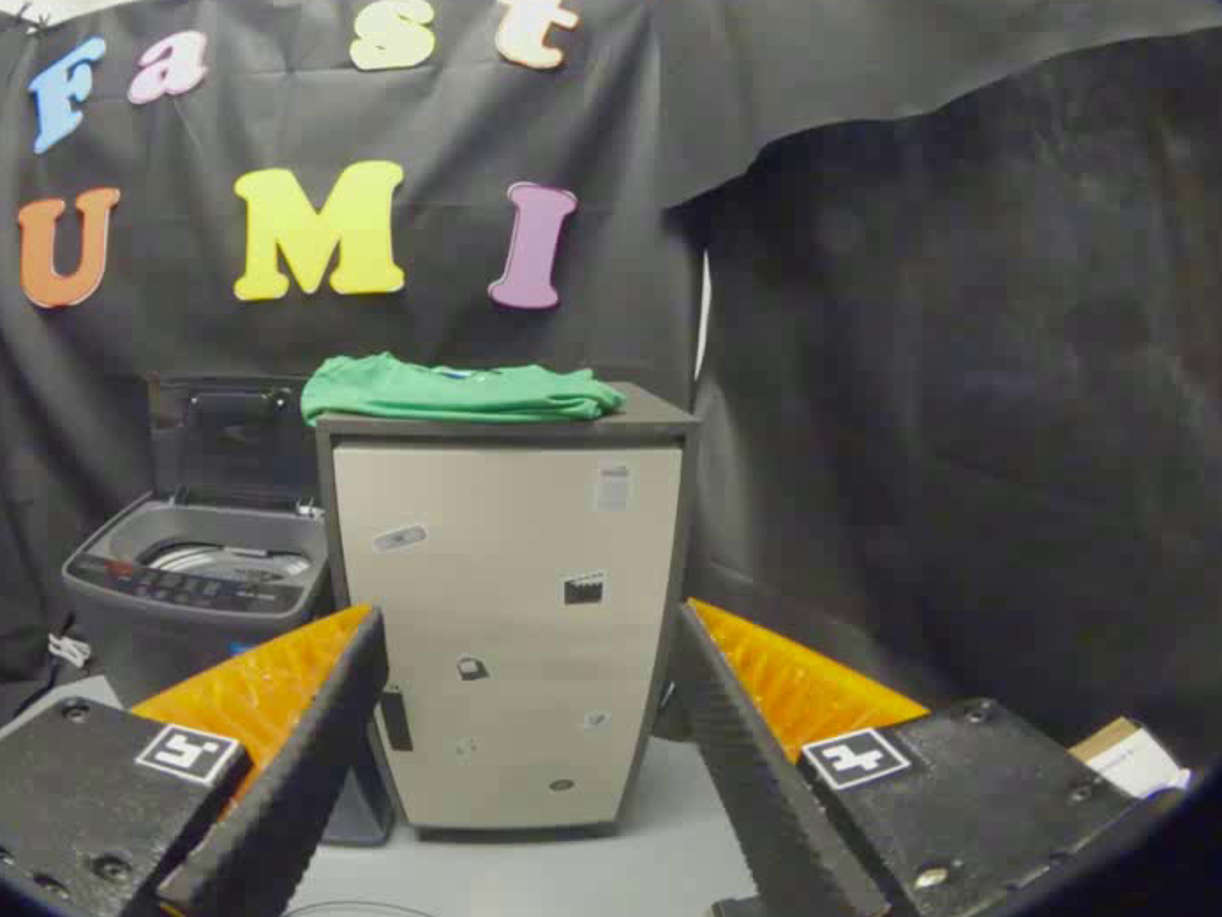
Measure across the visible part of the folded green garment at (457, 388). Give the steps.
Real size ≈ 35.1 cm
Edges: (302, 390), (614, 387)
Apparent size = √((614 - 302)² + (390 - 387)²) = 312 px
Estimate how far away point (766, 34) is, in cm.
68.1
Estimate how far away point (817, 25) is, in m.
0.563
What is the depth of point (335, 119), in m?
1.009
